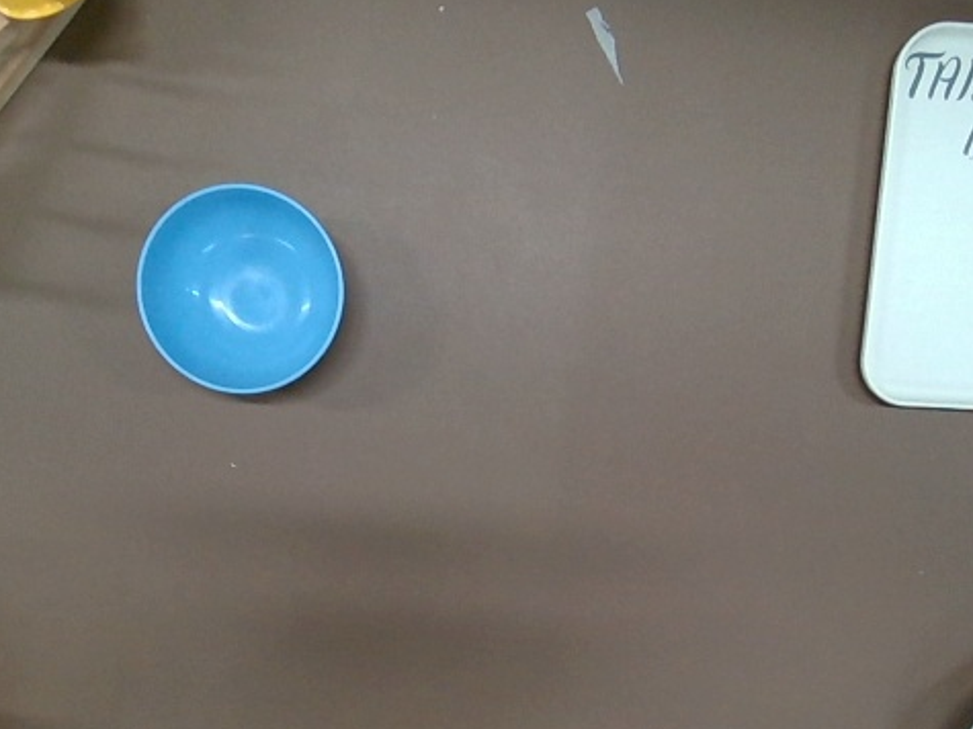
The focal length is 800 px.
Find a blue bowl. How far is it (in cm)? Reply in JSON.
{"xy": [238, 271], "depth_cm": 54.7}
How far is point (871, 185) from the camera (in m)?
0.557
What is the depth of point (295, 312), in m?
0.552
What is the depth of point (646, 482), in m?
0.583
